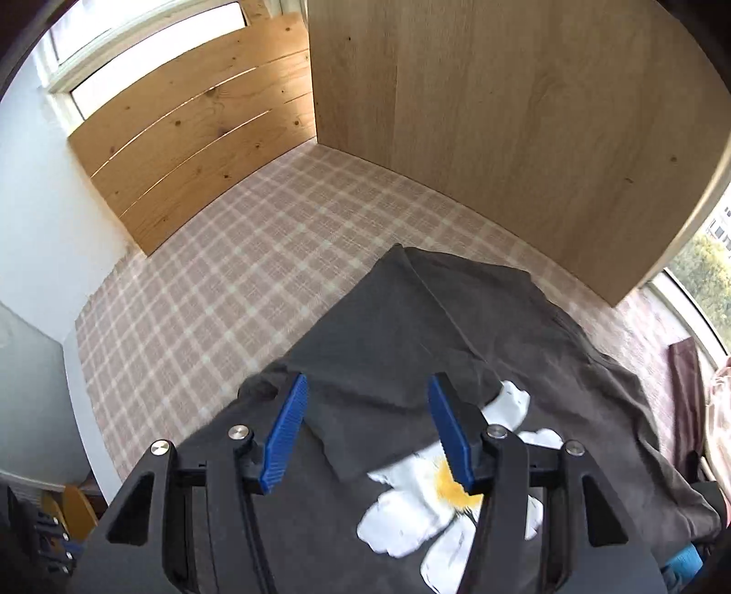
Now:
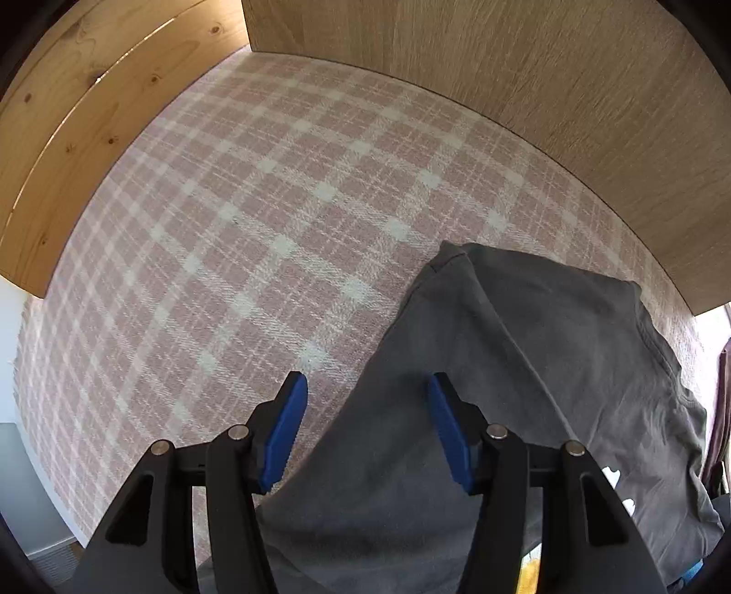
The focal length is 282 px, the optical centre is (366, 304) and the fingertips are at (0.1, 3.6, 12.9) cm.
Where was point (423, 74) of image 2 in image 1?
[407, 168]
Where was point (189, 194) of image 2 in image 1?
[280, 217]
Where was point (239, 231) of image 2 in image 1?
[306, 237]
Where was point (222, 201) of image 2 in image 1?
[298, 223]
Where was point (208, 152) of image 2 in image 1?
[291, 199]
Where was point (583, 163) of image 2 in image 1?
[493, 209]
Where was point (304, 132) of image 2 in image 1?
[342, 197]
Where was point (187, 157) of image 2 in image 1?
[278, 199]
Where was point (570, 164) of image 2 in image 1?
[487, 212]
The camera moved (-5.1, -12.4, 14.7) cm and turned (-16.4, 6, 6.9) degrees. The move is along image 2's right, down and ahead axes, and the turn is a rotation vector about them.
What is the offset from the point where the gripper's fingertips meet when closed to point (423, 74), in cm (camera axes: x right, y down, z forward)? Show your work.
Match in image 1: (407, 168)
Lens distortion: too large to triangulate
Depth: about 16.0 cm
Right of the camera: about 4.4 cm
Down from the camera: about -17.8 cm
From the fingertips = (right, down, depth) - fingertips = (4.4, -17.8, 16.0) - (0.1, 3.6, 12.9) = (4.3, -21.4, 3.1) cm
Is that point where the fingertips would close? no
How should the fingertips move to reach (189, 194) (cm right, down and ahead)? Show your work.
Match in image 1: (280, 217)
Lens distortion: too large to triangulate
Depth: about 16.4 cm
Right of the camera: about -13.0 cm
Down from the camera: about -8.1 cm
From the fingertips = (right, down, depth) - fingertips = (-13.0, -8.1, 16.4) - (0.1, 3.6, 12.9) = (-13.1, -11.7, 3.5) cm
Is that point where the fingertips would close? no
